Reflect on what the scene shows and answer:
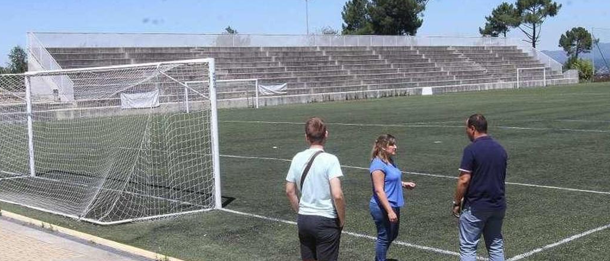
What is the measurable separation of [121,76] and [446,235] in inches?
286

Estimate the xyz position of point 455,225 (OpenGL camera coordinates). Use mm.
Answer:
(1744, -1104, -8375)

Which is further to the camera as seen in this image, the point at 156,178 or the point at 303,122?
the point at 303,122

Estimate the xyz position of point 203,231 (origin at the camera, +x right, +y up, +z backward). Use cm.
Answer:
(-123, -122, -866)

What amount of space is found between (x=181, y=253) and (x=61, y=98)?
864cm

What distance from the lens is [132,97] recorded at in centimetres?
1349

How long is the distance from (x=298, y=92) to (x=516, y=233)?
35.6 meters

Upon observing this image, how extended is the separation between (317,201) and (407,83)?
4499 centimetres

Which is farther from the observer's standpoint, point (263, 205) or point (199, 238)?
point (263, 205)

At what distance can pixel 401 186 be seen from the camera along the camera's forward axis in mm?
6394

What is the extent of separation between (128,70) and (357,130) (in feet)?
31.4

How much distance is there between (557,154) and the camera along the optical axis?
14067 mm

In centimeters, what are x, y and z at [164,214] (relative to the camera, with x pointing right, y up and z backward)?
(-188, -113, -959)

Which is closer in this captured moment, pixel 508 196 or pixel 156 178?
pixel 508 196

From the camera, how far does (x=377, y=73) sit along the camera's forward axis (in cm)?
5057

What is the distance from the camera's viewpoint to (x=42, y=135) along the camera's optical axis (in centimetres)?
1642

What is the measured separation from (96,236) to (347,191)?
3.96 meters

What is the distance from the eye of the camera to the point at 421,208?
30.9 ft

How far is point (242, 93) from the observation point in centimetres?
4049

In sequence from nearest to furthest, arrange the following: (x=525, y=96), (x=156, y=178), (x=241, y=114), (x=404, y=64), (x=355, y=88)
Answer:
1. (x=156, y=178)
2. (x=241, y=114)
3. (x=525, y=96)
4. (x=355, y=88)
5. (x=404, y=64)

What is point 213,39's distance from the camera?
47.5m

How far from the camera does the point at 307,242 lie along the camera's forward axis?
17.3ft

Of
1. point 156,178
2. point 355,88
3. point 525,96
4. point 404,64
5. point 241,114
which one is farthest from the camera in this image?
point 404,64
